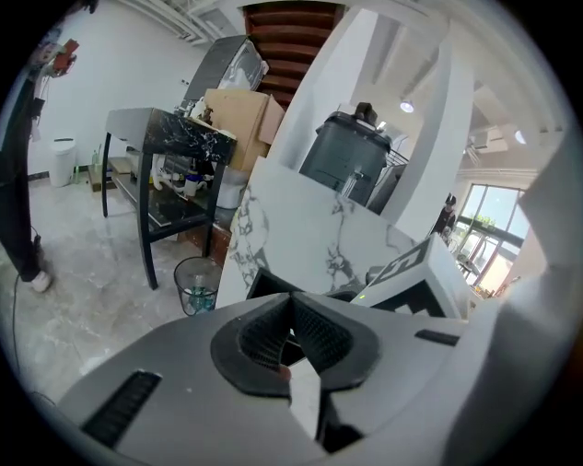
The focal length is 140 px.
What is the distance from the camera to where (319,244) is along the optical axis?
0.256 meters

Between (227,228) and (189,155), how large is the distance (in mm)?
533

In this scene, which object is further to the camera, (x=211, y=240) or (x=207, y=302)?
(x=211, y=240)

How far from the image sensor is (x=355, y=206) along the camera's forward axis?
218mm

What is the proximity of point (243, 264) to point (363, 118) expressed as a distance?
1007 millimetres

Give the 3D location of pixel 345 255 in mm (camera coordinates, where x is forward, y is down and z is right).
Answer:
(249, 43, 102)

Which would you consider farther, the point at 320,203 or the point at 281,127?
the point at 281,127

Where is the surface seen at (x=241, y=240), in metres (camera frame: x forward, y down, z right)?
(0.294, 0.018, -0.109)

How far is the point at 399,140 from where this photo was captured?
392.5 cm

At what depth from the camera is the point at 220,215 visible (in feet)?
3.263

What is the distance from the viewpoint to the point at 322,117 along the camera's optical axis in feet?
3.824

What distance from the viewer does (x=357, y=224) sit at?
22.7 cm

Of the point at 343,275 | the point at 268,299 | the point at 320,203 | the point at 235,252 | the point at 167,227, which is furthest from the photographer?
the point at 167,227

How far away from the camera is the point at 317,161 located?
0.873m

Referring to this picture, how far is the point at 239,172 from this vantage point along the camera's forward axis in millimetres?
1010

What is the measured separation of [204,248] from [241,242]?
2.670ft

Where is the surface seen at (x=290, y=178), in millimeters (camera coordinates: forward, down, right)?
(230, -95, -1)

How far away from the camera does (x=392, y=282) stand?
0.270ft

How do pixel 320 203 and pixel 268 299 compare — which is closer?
pixel 268 299

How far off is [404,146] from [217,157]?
6.591 m

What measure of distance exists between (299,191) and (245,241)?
0.158 meters

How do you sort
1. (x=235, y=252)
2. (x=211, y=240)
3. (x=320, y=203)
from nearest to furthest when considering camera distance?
(x=320, y=203), (x=235, y=252), (x=211, y=240)

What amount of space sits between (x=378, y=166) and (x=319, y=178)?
1.415ft
